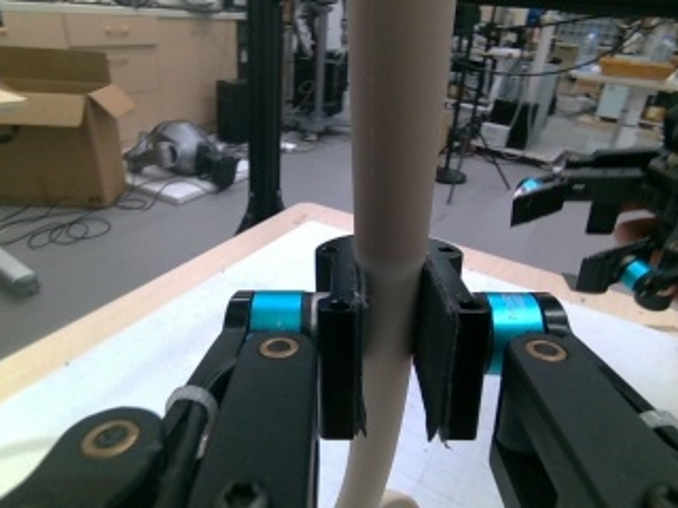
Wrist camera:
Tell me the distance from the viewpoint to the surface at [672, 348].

~0.50 m

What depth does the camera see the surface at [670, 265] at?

~0.25 m

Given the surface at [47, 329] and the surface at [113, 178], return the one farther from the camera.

The surface at [113, 178]

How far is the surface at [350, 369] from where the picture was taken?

~0.08 m

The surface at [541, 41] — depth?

~3.37 m

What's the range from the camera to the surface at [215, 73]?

~3.28 m

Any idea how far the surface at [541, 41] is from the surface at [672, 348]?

~3.51 m

